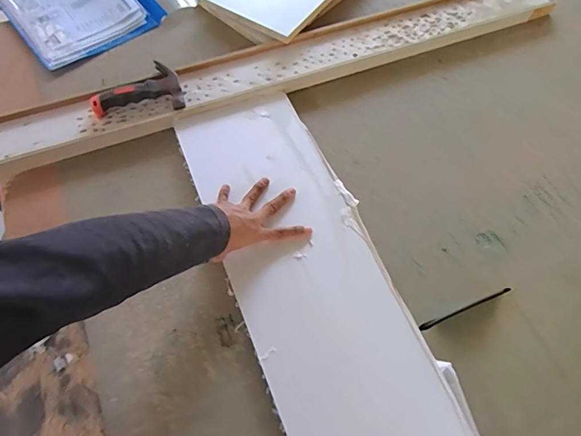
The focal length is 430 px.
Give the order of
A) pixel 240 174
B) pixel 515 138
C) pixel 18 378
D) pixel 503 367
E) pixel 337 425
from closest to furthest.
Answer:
pixel 337 425 < pixel 503 367 < pixel 240 174 < pixel 515 138 < pixel 18 378

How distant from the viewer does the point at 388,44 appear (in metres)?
0.855

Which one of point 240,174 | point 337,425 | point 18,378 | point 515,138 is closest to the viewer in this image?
point 337,425

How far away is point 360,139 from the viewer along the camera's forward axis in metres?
0.779

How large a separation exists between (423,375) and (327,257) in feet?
0.686

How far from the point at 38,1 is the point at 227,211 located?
0.685 m

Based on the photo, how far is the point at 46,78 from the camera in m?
0.823

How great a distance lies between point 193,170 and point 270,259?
0.690ft

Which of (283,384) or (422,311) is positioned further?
(422,311)

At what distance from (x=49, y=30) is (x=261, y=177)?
0.558 m

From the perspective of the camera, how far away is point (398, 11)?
0.890 meters

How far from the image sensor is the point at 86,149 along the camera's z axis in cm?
74.3

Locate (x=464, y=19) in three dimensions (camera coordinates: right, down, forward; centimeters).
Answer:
(36.7, -41.8, 88.8)

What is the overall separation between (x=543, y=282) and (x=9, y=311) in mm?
708

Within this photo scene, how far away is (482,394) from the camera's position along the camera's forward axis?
59.0 cm

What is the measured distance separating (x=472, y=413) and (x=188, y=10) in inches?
34.99

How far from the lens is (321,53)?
2.741ft

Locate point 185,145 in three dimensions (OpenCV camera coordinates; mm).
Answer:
(-185, -128, 750)

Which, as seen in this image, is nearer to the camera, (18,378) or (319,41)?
(319,41)

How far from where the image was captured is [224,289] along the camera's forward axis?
64.0 cm

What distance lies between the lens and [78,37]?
857mm

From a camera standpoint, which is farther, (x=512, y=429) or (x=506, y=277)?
(x=506, y=277)

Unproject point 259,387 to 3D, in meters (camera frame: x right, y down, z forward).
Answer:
(-0.042, 0.228, 0.583)
